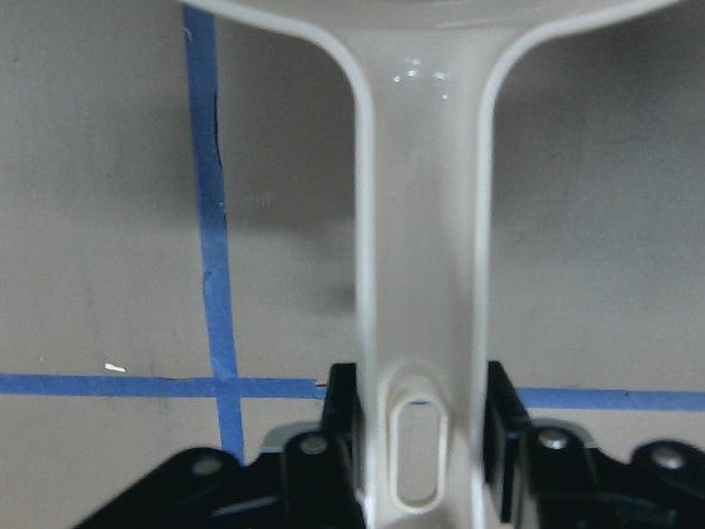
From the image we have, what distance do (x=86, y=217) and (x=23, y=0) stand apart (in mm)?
73

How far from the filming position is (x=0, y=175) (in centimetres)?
21.4

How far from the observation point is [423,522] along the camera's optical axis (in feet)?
0.521

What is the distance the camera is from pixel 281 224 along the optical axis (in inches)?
8.64

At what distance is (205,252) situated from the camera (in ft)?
0.734

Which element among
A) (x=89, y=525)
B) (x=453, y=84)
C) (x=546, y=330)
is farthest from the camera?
(x=546, y=330)

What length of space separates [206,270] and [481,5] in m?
0.133

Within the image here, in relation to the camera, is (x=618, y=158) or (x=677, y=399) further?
(x=677, y=399)

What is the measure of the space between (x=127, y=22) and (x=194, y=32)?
0.071ft

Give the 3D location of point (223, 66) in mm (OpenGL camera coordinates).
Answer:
(-43, 66, -199)

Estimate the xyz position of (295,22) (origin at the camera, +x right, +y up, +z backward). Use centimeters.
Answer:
(-1.5, 6.6, -16.3)

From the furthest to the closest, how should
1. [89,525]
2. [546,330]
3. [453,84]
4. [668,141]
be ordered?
1. [546,330]
2. [668,141]
3. [453,84]
4. [89,525]

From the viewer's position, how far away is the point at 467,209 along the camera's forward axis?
0.160 m

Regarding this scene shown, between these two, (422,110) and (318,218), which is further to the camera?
(318,218)

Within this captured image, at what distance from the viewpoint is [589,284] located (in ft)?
0.741

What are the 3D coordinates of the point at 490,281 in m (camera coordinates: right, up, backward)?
(0.053, -0.007, -0.227)

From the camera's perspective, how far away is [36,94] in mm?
204

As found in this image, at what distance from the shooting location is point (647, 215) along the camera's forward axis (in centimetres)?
21.6

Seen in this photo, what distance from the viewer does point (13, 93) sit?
0.669 feet

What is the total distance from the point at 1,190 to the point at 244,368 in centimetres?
11.0

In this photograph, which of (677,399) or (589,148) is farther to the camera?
(677,399)

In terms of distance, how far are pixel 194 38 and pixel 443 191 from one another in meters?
0.101

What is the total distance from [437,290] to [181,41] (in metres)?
0.118
